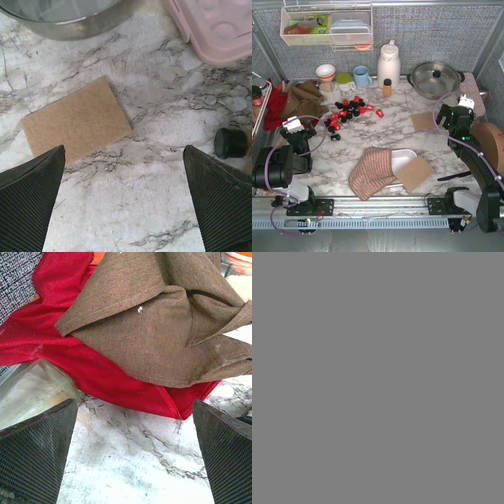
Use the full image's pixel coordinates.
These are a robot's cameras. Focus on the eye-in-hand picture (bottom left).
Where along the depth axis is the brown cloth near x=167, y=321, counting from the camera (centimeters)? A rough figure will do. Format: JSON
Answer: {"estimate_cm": 26}
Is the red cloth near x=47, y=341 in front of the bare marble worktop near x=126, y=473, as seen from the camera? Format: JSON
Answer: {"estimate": false}
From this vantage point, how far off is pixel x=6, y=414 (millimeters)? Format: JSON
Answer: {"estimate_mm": 236}
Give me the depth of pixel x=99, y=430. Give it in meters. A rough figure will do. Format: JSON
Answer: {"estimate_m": 0.23}
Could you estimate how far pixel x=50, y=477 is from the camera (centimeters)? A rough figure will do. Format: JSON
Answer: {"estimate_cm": 11}
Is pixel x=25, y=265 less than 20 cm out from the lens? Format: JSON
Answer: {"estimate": false}
